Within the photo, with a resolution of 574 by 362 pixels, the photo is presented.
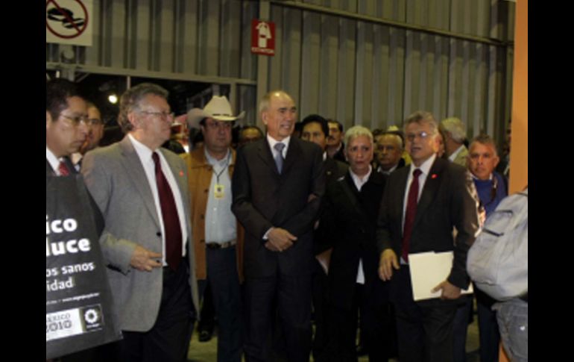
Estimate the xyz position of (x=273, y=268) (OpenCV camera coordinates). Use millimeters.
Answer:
(-80, 533, 3930)

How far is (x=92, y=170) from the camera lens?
3059mm

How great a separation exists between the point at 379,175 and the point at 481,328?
1.29 metres

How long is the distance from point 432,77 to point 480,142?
6.60m

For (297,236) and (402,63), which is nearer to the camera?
(297,236)

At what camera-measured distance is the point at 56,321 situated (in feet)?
6.90

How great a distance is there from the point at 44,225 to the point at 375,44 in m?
8.66

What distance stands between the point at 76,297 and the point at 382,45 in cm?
862

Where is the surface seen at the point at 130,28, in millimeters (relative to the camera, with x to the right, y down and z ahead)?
(-1909, -1850, 7828)

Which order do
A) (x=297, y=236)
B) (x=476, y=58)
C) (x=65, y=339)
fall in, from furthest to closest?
(x=476, y=58)
(x=297, y=236)
(x=65, y=339)

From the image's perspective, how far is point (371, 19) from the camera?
983 cm

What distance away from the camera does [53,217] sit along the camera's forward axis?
2.17 meters

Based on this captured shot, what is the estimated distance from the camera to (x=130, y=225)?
3.04 metres

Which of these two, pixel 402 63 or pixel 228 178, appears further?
pixel 402 63

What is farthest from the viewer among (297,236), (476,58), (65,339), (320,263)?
(476,58)

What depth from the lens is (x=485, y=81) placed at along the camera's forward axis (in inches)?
456

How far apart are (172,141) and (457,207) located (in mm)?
3692

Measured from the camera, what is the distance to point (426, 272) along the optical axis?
3.53 metres

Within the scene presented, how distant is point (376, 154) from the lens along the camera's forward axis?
6598mm

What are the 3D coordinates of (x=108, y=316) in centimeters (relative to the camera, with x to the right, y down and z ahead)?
(-63, 48, 228)

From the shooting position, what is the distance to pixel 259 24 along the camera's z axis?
28.1 ft

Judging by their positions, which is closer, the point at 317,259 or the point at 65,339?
the point at 65,339

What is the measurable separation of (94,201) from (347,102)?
23.4 ft
